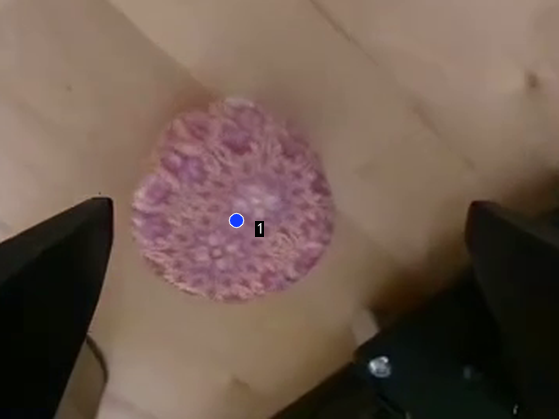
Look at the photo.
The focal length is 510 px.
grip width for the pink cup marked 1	56 millimeters
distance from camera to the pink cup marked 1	146 millimeters
